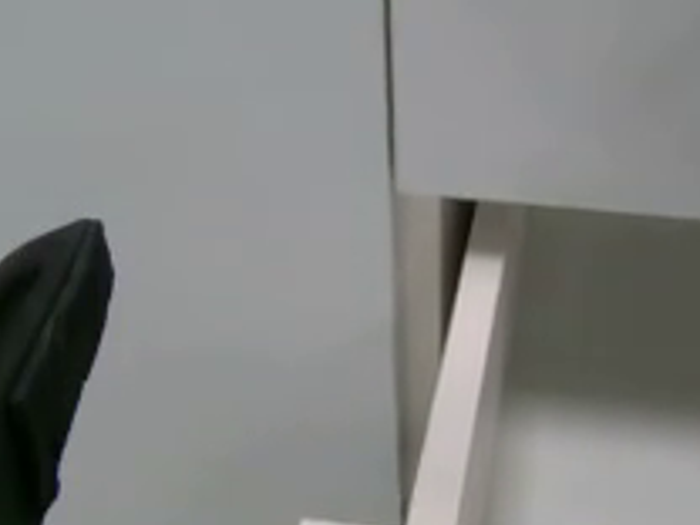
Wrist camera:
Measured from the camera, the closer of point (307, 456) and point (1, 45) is point (1, 45).
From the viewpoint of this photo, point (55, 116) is 487 millimetres away.
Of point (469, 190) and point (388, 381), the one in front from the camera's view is point (469, 190).
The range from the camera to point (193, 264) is 522 millimetres.
